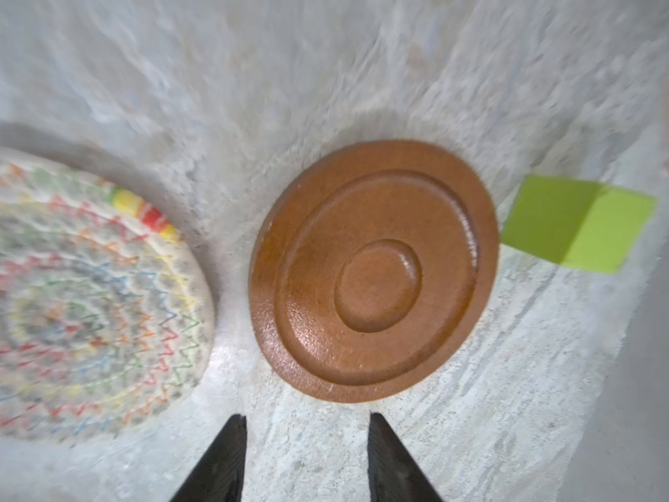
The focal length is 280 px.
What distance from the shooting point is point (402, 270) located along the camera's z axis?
5.08 inches

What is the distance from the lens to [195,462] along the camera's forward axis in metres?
0.133

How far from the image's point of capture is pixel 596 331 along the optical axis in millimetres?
194

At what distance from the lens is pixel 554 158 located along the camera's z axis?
140 millimetres

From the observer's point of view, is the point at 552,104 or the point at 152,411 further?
the point at 552,104

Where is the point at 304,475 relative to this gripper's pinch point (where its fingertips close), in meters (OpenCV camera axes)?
(-0.008, 0.069, 0.068)

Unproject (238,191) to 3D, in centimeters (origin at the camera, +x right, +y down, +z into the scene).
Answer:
(-3.6, -2.0, 10.1)

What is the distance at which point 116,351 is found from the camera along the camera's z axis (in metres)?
0.098

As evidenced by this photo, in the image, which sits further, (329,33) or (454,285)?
(454,285)

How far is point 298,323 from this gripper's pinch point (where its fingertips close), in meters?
0.037

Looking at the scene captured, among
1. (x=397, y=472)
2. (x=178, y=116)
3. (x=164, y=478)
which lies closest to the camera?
(x=397, y=472)

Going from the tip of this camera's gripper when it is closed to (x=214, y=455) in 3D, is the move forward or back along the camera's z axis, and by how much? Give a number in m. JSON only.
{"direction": "back", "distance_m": 0.023}

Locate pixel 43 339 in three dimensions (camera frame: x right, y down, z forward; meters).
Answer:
(-0.107, 0.030, 0.090)

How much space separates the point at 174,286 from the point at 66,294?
37 mm

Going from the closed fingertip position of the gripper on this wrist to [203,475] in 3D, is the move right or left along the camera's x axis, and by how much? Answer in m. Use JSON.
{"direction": "left", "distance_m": 0.021}

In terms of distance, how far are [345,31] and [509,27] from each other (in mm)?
63

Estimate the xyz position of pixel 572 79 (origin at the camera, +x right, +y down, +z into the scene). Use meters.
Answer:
(0.095, -0.064, 0.130)

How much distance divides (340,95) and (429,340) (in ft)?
0.362

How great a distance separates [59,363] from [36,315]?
20 mm

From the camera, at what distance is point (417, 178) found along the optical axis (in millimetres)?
111

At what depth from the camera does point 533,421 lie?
0.686 ft

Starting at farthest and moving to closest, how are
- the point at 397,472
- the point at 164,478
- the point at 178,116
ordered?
the point at 164,478
the point at 178,116
the point at 397,472

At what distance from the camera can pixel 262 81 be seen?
9.4 cm

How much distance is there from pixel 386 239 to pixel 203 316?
0.258 ft

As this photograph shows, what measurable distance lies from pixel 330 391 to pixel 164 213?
0.101 meters

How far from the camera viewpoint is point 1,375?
0.089m

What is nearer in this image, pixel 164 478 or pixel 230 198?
pixel 230 198
